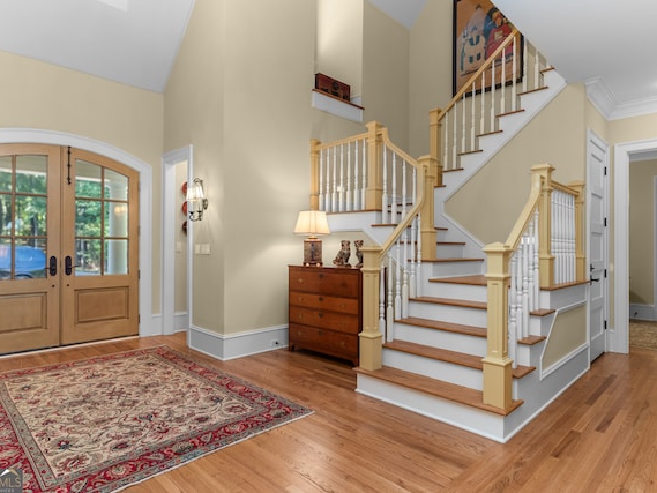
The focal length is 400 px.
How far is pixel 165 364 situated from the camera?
13.3ft

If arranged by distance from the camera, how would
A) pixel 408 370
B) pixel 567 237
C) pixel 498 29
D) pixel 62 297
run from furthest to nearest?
pixel 498 29
pixel 62 297
pixel 567 237
pixel 408 370

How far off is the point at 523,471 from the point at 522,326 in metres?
1.08

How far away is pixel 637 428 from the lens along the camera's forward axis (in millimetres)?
2765

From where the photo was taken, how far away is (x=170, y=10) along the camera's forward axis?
4655mm

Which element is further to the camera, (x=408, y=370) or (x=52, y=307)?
(x=52, y=307)

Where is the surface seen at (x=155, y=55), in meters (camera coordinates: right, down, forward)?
(-2.13, -2.35, 4.93)

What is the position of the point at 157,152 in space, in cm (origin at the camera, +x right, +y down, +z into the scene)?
(-228, -125, 534)

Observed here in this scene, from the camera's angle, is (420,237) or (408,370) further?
(420,237)

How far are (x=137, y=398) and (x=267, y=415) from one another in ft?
3.58

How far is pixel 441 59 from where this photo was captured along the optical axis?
20.8 feet

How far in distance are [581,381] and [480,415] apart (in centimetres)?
169

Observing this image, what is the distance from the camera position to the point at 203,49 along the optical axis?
461cm

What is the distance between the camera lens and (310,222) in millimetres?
4414

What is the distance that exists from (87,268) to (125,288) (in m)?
0.51

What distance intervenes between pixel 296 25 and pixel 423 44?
8.44ft

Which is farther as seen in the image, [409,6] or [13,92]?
[409,6]

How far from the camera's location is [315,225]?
4.42m

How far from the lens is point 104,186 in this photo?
195 inches

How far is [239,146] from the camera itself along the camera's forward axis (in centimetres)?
440

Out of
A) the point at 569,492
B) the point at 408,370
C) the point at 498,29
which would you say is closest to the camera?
the point at 569,492

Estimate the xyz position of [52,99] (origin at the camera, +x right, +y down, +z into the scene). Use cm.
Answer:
(-311, -165, 448)

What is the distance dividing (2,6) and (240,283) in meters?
3.58
